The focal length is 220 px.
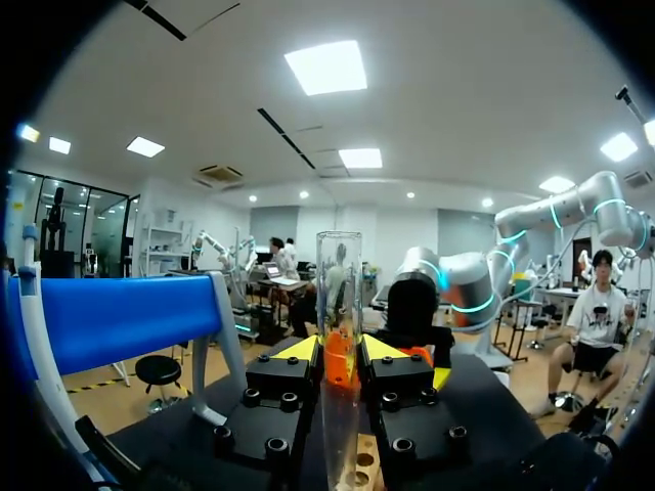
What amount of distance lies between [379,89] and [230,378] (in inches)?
89.66

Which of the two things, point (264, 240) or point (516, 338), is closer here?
point (516, 338)

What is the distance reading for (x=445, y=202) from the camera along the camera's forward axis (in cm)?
445.7

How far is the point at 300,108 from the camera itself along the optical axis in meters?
1.93

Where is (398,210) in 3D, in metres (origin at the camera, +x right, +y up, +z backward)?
(1.500, 1.142, -5.195)

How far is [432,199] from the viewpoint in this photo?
14.637 feet

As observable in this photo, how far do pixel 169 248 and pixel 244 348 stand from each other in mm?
3132

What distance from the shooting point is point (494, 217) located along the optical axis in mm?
4682

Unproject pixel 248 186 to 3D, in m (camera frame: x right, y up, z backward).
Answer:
(-1.937, 1.494, -4.228)

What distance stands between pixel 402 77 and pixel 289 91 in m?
1.07

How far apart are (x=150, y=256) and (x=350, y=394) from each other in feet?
15.33

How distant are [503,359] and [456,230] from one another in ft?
12.80

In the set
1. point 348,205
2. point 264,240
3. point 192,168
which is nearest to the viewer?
point 192,168

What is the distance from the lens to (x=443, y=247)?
4.96m

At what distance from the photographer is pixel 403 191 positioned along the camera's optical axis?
165.92 inches

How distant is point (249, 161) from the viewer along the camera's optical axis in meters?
3.19

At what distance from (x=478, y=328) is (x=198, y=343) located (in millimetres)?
505

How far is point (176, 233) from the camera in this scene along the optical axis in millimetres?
3747

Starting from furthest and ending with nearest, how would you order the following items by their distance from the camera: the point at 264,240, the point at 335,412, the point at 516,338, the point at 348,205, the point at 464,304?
1. the point at 264,240
2. the point at 348,205
3. the point at 516,338
4. the point at 464,304
5. the point at 335,412

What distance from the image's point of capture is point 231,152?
281.5 centimetres

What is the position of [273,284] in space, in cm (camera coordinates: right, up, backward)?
(-70.8, -31.7, -230.3)

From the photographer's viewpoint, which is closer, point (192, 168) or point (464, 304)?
point (464, 304)

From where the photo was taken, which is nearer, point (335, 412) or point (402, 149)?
point (335, 412)
